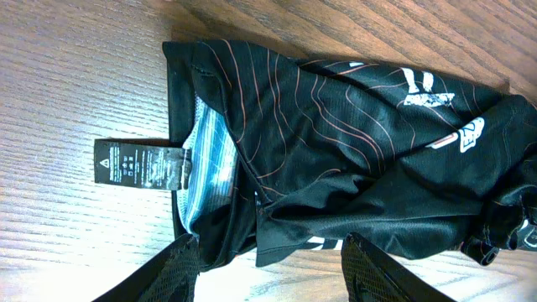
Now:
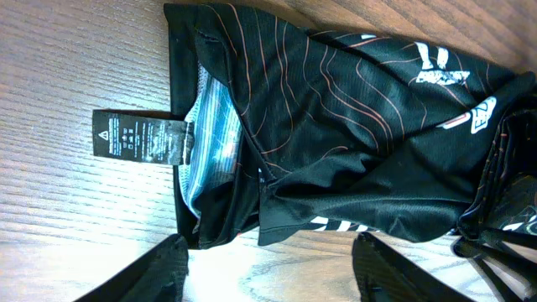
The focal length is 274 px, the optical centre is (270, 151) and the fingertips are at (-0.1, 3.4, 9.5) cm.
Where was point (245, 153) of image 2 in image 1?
[241, 177]
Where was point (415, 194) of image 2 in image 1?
[409, 212]
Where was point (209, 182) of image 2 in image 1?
[207, 205]
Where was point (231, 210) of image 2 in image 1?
[228, 232]
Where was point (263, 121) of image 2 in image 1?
[258, 147]
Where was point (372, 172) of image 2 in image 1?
[364, 192]
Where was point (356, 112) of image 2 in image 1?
[347, 135]
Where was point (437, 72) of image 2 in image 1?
[423, 95]
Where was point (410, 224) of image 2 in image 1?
[406, 241]
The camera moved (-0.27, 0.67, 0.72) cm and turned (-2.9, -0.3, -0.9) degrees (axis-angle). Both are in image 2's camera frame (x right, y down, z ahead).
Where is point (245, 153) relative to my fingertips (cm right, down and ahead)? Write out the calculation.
In image 1: (241, 177)
Lens distortion: small
Without the rotation = (241, 177) rotated by (2.9, 0.3, 0.9) degrees = (242, 163)
Disparity in y = 163 − 153 = 10 px
Pixels from centre = 163 − 151 = 12 px
Depth = (focal length × move down − pixels from centre × move ahead) / disparity = (274 × 0.67 − 12 × 0.72) / 10 = (183.58 − 8.64) / 10 = 174.94 / 10 = 17.5 cm
Right of the camera = (x − centre x) × depth / focal length = (245 − 270) × 17.5 / 274 = -1.6 cm
Down from the camera = (y − centre y) × depth / focal length = (153 − 151) × 17.5 / 274 = 0.1 cm
From the fingertips = (right, down, depth) − fingertips = (-1.6, 0.1, 17.5) − (-0.1, 3.4, 9.5) = (-1.5, -3.3, 8.0) cm
Between the fingers? no
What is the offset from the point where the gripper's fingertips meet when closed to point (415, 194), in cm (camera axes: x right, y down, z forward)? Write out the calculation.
In image 1: (409, 212)
Lens distortion: small
Without the rotation = (409, 212) rotated by (2.9, 0.3, 0.9) degrees = (409, 200)
Disparity in x = 409 − 415 = -6 px, too small to triangulate
Depth by eye ≈ 20.1 cm
Right of the camera ≈ 10.8 cm
Down from the camera ≈ 3.2 cm
From the fingertips = (right, down, depth) − fingertips = (10.8, 3.2, 20.1) − (-0.1, 3.4, 9.5) = (10.9, -0.2, 10.6) cm
Between the fingers? no
